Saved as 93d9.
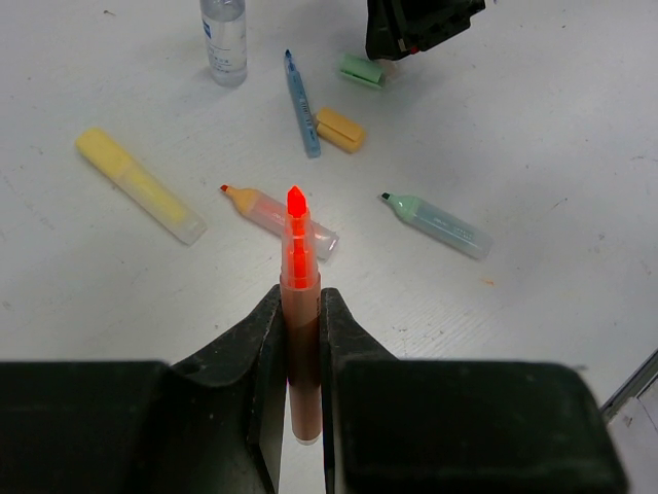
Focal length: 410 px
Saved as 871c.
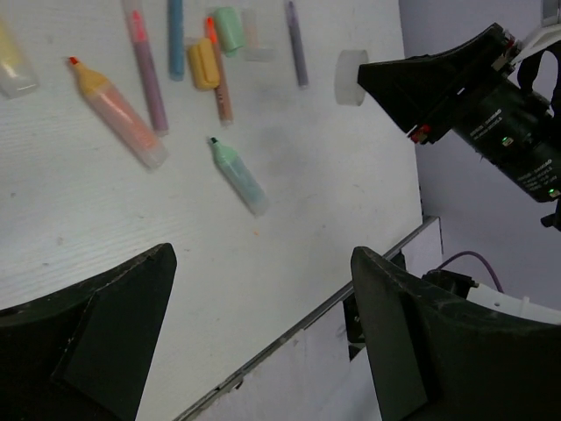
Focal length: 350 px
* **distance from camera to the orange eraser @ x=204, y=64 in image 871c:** 12.9 inches
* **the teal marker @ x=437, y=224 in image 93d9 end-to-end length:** 4.2 inches
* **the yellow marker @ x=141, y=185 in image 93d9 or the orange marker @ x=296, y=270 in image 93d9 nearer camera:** the orange marker
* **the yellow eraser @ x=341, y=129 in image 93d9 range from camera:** 13.6 inches
